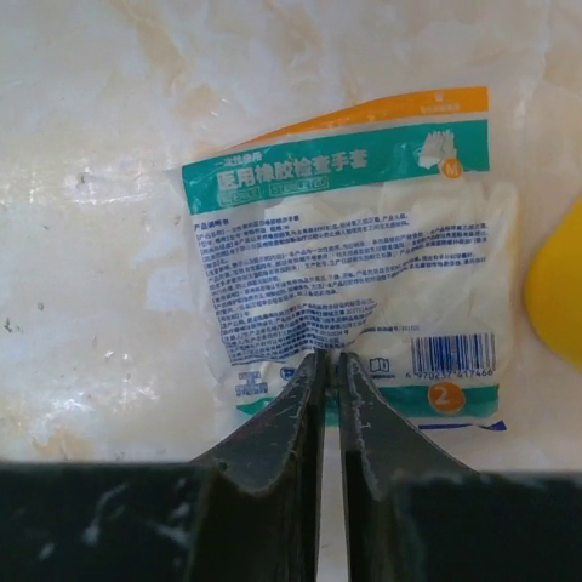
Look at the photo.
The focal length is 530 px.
Give the horizontal offset in the image from the fingertips to the glove packet at pixel x=353, y=255. (Unit: centimetres) Format: JSON Count right as positive. Answer: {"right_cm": 0.6}
Tell me the along-axis distance from the gripper's tips to the glove packet at pixel x=353, y=255. (Unit: centimetres) Format: JSON Answer: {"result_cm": 2.0}
